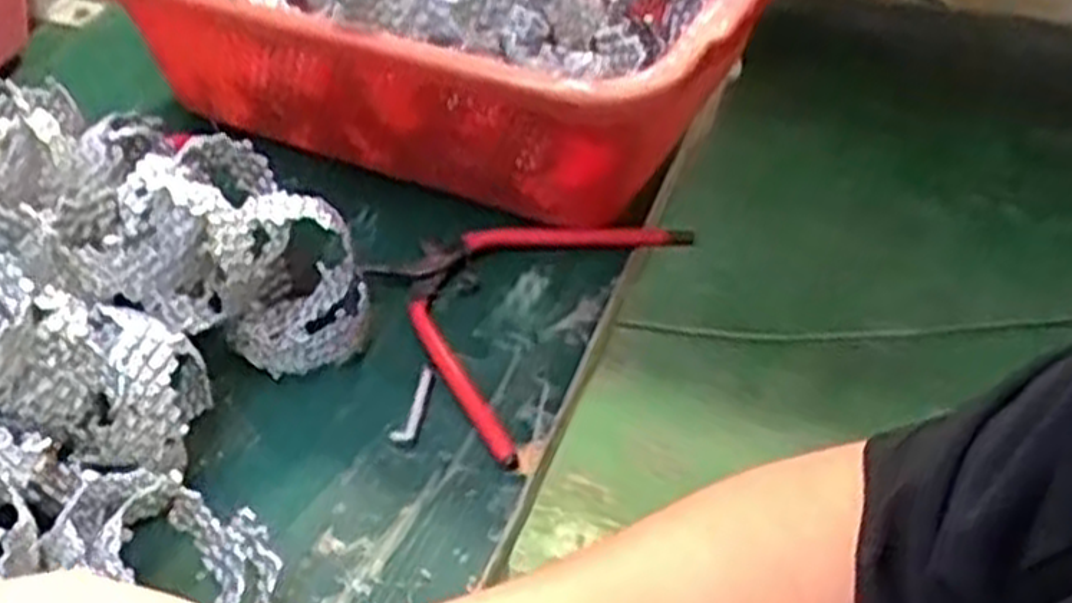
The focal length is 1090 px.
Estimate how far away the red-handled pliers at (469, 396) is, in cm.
48.7
